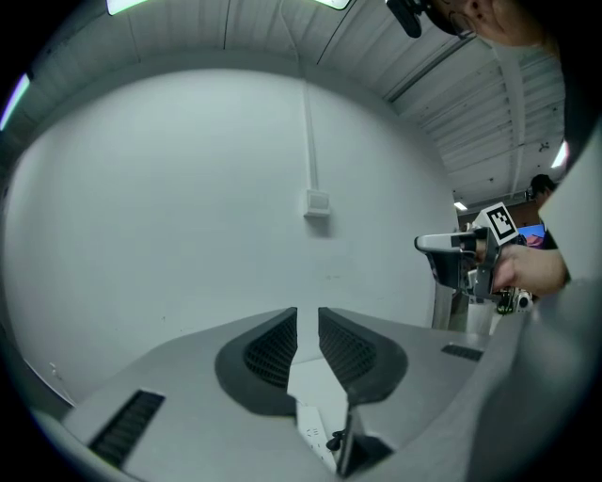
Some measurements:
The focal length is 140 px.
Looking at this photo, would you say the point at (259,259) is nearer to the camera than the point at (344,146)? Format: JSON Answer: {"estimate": true}
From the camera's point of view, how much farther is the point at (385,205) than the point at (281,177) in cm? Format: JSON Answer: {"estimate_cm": 17.6}
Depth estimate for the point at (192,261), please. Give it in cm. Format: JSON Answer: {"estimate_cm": 36.2}
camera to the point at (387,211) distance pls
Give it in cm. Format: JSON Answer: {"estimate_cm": 65.9}
